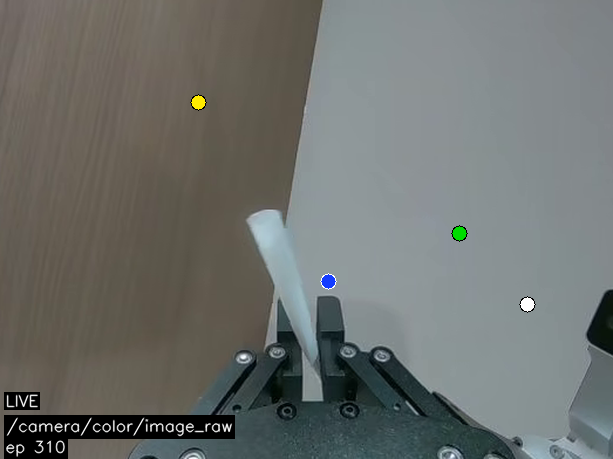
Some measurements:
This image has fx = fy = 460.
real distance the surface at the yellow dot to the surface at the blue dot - 16.3 inches
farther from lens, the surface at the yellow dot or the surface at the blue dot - the surface at the blue dot
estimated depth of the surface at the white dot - 29.1 inches
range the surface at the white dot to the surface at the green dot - 6.0 inches
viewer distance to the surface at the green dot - 30.9 inches
